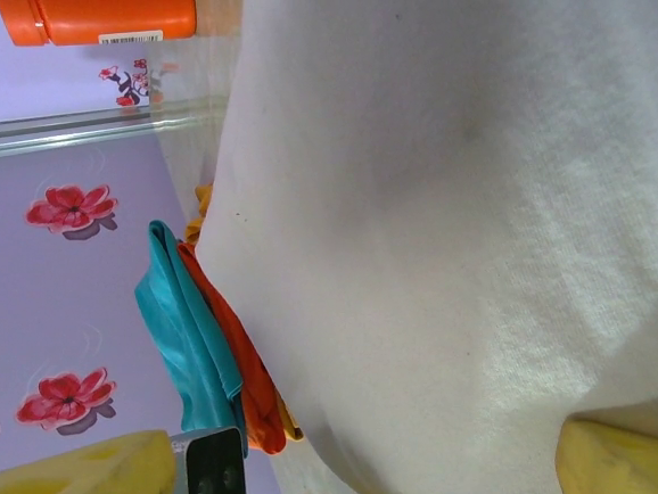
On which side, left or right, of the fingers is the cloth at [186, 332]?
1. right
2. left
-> 2. left
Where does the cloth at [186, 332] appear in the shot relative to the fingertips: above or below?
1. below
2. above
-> 2. above
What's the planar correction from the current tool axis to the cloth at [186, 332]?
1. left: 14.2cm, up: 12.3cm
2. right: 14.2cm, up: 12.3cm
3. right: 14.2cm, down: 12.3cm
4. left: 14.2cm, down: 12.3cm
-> 4. left: 14.2cm, down: 12.3cm
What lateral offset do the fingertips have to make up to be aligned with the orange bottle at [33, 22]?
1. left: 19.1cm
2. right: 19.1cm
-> 1. left: 19.1cm
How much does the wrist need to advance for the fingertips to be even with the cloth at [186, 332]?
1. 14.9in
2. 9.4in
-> 2. 9.4in
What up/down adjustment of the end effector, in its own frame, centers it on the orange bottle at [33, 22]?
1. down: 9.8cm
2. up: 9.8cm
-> 2. up: 9.8cm
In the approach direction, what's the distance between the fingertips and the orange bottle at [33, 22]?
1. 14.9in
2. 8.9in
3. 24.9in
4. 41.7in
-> 2. 8.9in
